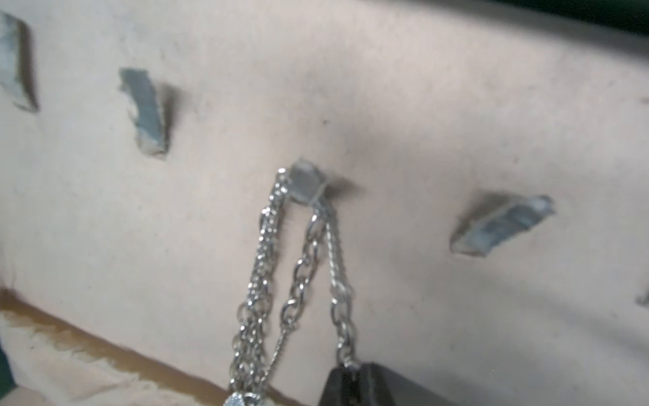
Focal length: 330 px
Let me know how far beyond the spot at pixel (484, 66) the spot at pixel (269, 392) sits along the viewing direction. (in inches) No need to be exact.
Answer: 2 inches
